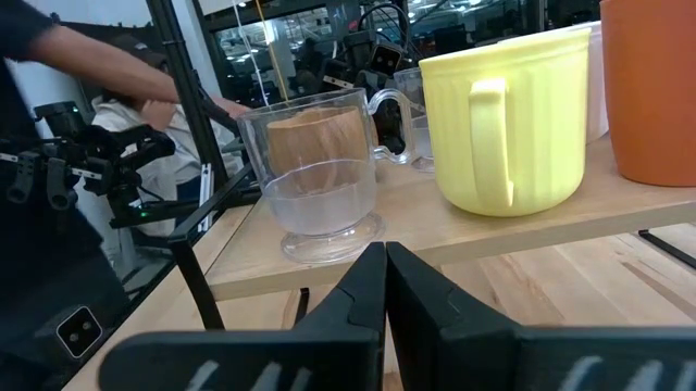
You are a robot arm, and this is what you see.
### Seen from the wrist camera, is moving the yellow ceramic mug toward the orange tumbler a move to the right or to the left?
right

### Is the yellow ceramic mug too wide to fit between gripper fingers that open to 1 inch?
yep

### In the image, is the yellow ceramic mug up or down from the orange tumbler?
down

